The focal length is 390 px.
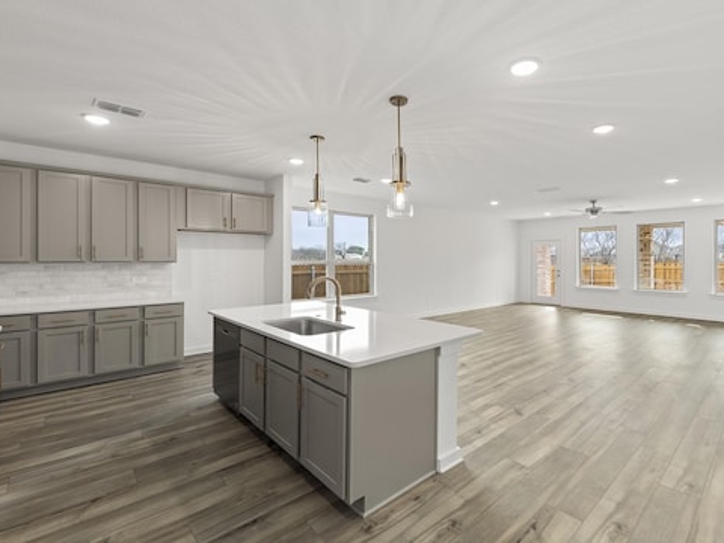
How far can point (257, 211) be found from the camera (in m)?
5.61

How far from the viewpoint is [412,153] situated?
4170 millimetres

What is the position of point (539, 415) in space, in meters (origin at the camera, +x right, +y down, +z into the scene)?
(1.55, 1.25, 3.20)

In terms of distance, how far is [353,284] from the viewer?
7363 millimetres

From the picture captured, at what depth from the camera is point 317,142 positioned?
3829 mm

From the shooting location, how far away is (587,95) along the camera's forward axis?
8.43 ft

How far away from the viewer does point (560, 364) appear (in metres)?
4.67

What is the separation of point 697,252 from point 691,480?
24.9 feet

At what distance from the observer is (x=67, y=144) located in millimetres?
4320

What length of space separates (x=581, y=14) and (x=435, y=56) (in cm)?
76

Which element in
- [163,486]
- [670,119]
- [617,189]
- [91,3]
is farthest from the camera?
[617,189]

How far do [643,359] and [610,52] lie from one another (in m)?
4.37

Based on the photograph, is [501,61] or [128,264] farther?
[128,264]

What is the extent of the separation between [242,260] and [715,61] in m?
5.42

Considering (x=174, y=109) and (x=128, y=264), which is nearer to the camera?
(x=174, y=109)

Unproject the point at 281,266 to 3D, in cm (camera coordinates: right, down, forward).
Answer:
(-109, -7, 556)

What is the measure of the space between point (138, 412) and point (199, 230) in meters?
2.41

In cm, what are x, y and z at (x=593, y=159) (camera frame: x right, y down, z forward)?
(268, -129, 418)

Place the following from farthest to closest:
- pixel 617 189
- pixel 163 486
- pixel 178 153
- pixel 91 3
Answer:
pixel 617 189 > pixel 178 153 > pixel 163 486 > pixel 91 3

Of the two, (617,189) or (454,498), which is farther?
(617,189)

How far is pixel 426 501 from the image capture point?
216cm

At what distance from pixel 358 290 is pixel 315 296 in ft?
2.86

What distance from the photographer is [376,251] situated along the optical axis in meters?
7.57
